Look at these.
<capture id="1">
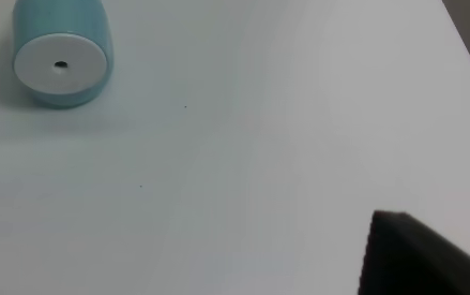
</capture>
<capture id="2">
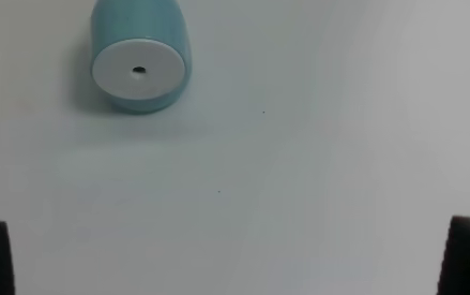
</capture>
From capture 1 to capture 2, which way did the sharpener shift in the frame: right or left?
right
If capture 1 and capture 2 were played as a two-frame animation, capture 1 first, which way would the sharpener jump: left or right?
right
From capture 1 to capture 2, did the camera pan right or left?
left
